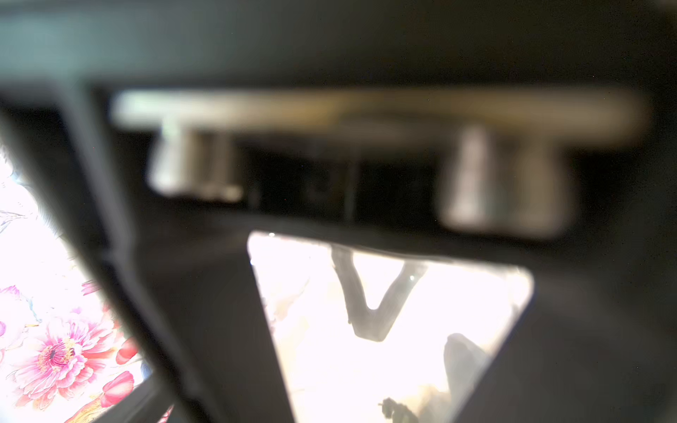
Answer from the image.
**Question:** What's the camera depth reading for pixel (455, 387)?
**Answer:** ~22.1 centimeters

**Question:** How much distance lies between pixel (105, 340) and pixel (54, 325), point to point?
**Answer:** ~6.3 centimeters

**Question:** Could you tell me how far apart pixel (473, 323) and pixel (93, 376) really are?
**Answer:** ~51.6 centimeters

